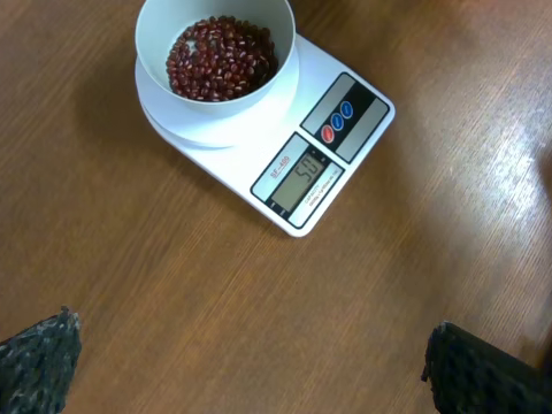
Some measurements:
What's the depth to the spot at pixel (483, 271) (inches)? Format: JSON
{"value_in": 13.0}
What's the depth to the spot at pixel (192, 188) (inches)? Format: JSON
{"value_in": 13.4}
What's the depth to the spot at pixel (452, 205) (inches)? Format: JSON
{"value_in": 13.5}
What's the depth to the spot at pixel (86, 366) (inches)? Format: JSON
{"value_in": 12.1}
